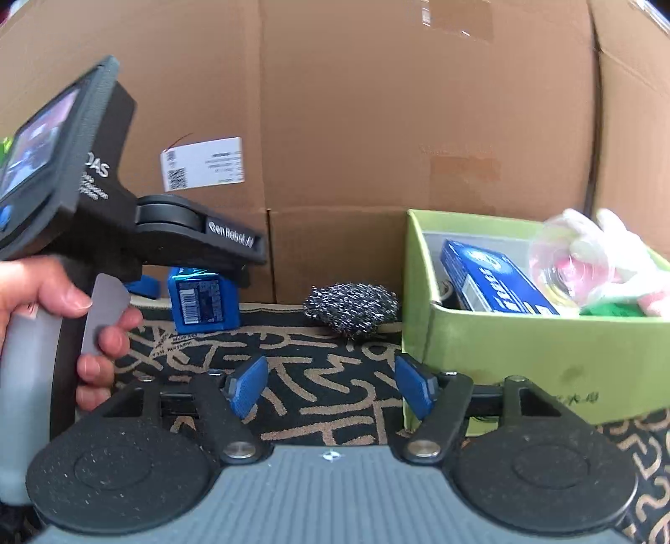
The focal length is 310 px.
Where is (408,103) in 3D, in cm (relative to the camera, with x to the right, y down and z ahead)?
(6.5, -15.0, 22.2)

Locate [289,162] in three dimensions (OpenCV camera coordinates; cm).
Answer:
(-3.4, -10.3, 24.7)

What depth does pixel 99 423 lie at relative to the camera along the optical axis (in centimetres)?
5.3

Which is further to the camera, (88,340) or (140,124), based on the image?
(140,124)

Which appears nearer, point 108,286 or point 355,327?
point 108,286

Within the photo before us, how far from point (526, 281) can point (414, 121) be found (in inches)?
6.09

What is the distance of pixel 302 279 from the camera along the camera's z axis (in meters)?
0.296

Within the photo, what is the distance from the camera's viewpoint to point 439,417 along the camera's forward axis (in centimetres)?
6.7

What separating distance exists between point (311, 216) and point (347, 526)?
252mm

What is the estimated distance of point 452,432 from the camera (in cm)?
6.0

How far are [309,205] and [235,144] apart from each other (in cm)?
8.5

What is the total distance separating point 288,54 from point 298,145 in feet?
0.269

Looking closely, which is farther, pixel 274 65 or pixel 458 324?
pixel 274 65

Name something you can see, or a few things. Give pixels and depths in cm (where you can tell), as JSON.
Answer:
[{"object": "steel wool scrubber", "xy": [352, 308], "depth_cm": 23.7}, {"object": "blue carton", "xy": [494, 278], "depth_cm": 17.8}, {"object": "green box", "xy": [524, 356], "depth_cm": 11.3}, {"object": "clear plastic cup", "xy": [570, 264]}]

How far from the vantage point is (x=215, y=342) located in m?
0.239

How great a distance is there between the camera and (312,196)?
261 mm

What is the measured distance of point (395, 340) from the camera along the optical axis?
9.74 inches

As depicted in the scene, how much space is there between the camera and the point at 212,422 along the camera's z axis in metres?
0.065
